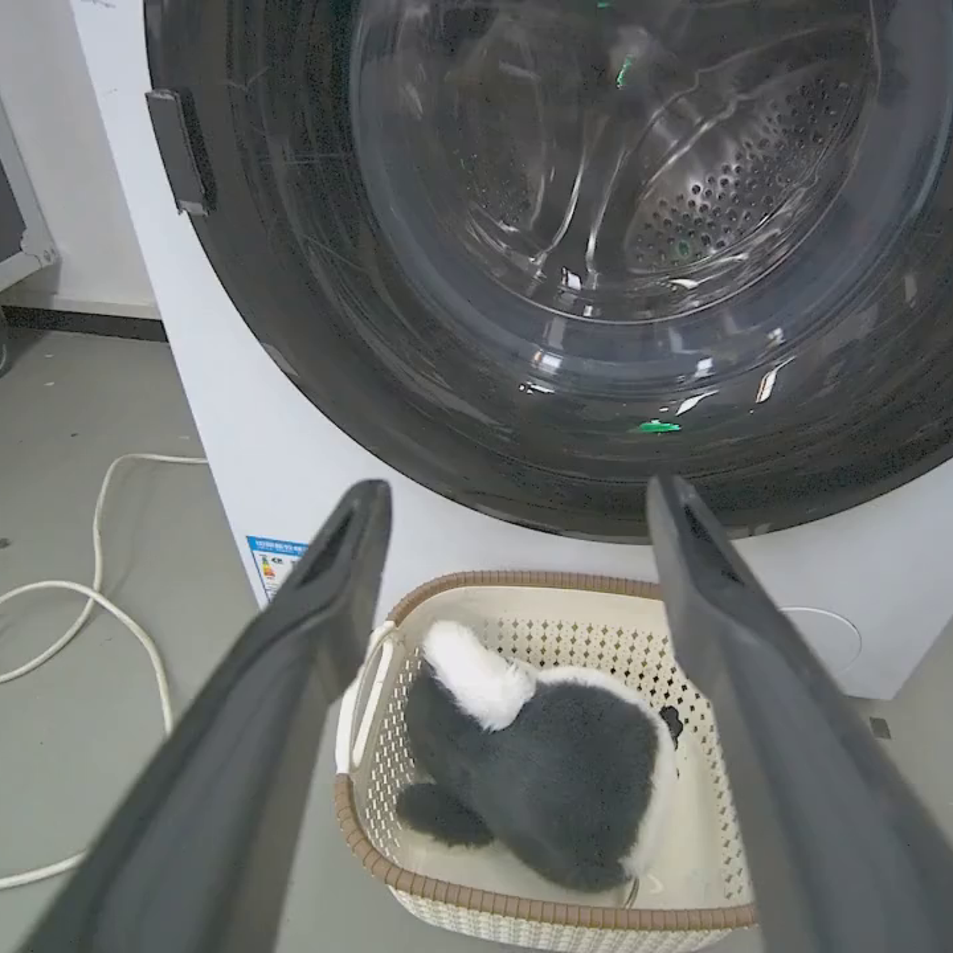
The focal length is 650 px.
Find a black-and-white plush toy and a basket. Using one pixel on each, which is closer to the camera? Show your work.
Black-and-white plush toy: at (544, 749), depth ≈ 44.9 cm
Basket: at (549, 617), depth ≈ 54.2 cm
Compare the depths: 44.9 < 54.2
Answer: black-and-white plush toy
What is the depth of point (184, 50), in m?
0.31
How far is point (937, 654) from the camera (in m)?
0.67
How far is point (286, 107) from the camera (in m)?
0.34
